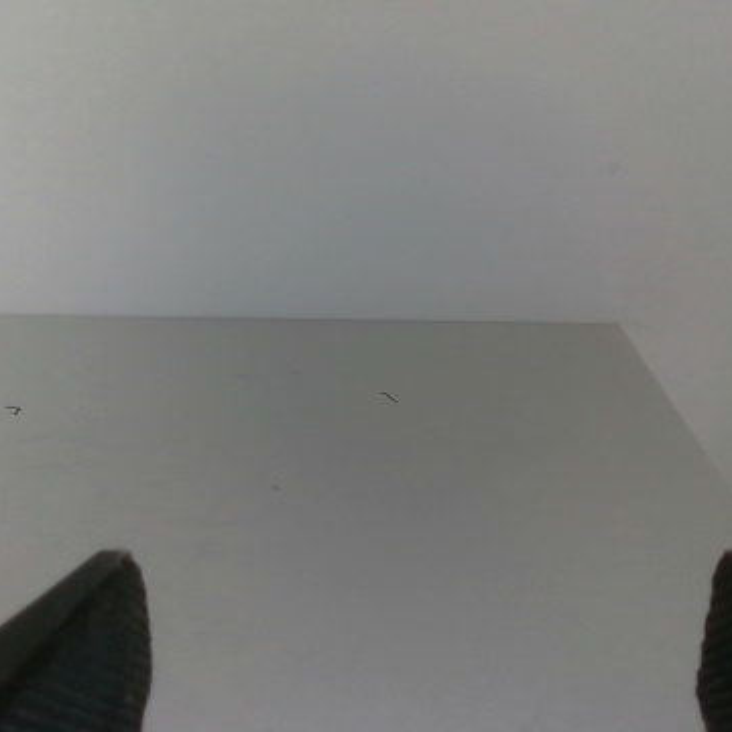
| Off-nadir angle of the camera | 63° |
